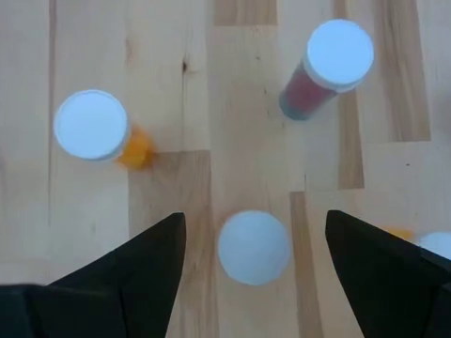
Question: the orange bottle seen at (91, 126) relative to the jaws, all three axes please
No need to be exact.
Answer: left 0.06 m, up 0.03 m, forward 0.01 m

Question: What's the offset between my fingertips and the pink-pill bottle seen at (334, 57), per axis of my own frame? No need to be exact.
Answer: right 0.03 m, up 0.06 m, forward 0.03 m

